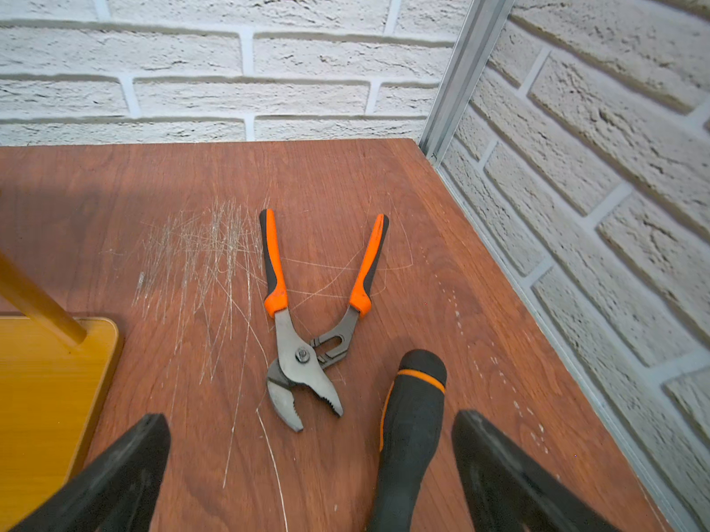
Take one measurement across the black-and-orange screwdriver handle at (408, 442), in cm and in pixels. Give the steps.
Actual span ≈ 3.3 cm
Endpoints: (380, 438), (437, 446)
Span in the image = √((437 - 380)² + (446 - 438)²) = 58 px
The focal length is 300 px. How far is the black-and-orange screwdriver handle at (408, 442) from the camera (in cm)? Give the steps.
Depth = focal length × actual span / span in the image = 300 × 3.3 / 58 = 17.1 cm
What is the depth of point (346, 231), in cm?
31.8
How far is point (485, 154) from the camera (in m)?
0.356
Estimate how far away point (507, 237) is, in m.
0.326
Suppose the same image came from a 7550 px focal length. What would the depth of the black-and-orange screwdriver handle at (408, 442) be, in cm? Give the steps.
Depth = focal length × actual span / span in the image = 7550 × 3.3 / 58 = 429.6 cm
